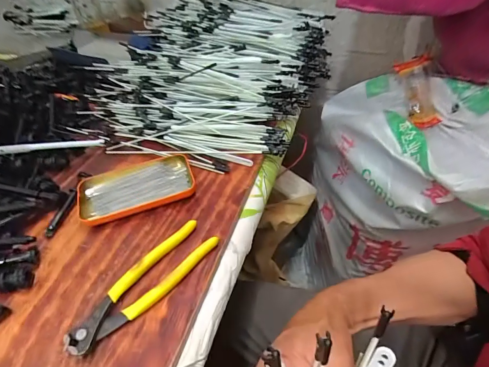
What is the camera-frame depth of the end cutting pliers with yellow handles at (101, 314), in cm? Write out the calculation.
Edge pixels: (76, 355), (213, 236)
True span across the line of sight ≈ 18.7 cm
Apparent span = sqrt((213 - 76)^2 + (355 - 236)^2) = 181 px
Focal length ≈ 310 px
Distance from the camera = focal length * true span / apparent span = 310 * 18.7 / 181 = 32.0 cm
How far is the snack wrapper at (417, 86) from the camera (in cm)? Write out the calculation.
Edge pixels: (411, 58), (431, 126)
True span across the line of sight ≈ 13.9 cm
Apparent span = sqrt((431 - 411)^2 + (126 - 58)^2) = 71 px
Distance from the camera = focal length * true span / apparent span = 310 * 13.9 / 71 = 60.7 cm
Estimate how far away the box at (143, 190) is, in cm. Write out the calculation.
Edge pixels: (77, 206), (192, 173)
True span across the line of sight ≈ 15.5 cm
Apparent span = sqrt((192 - 77)^2 + (206 - 173)^2) = 120 px
Distance from the camera = focal length * true span / apparent span = 310 * 15.5 / 120 = 40.0 cm
